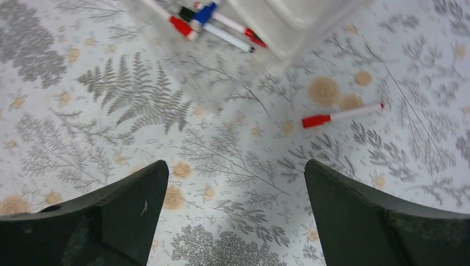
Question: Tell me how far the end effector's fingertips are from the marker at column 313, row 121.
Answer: 7.4 inches

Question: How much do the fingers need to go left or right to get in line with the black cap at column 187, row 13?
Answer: left by 2.4 inches

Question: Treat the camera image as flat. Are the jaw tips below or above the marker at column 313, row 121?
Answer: below

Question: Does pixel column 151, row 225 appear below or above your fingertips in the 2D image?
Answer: below

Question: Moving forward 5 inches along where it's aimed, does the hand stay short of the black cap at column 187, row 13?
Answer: yes

